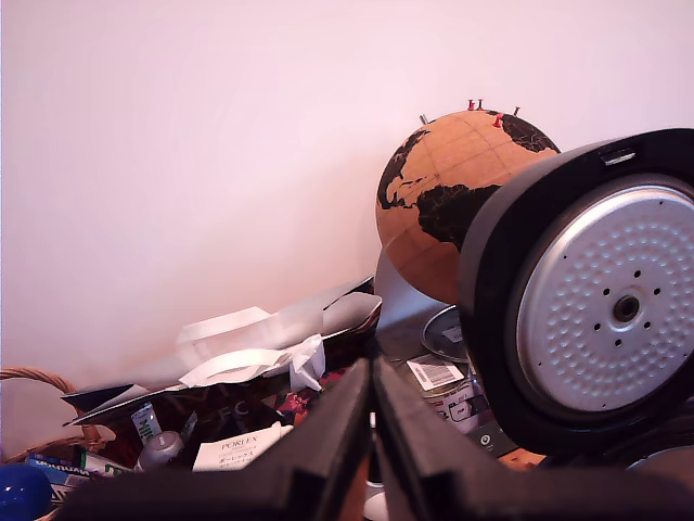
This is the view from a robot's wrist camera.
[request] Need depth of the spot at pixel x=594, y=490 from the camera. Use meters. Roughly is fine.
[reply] 0.05 m
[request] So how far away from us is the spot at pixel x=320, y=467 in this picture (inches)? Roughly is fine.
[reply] 3 in
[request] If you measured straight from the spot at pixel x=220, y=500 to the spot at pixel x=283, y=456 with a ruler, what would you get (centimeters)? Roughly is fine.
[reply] 3 cm
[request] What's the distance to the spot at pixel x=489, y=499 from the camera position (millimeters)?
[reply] 53 mm
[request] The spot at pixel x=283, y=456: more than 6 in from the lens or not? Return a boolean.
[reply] false
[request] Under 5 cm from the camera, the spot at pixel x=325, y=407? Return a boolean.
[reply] false
